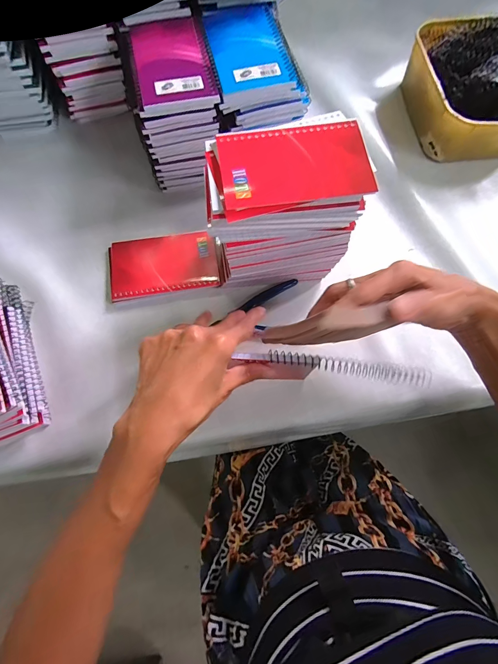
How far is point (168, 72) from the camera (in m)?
0.34
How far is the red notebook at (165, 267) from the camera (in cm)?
39.5
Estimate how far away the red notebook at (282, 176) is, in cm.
27.6
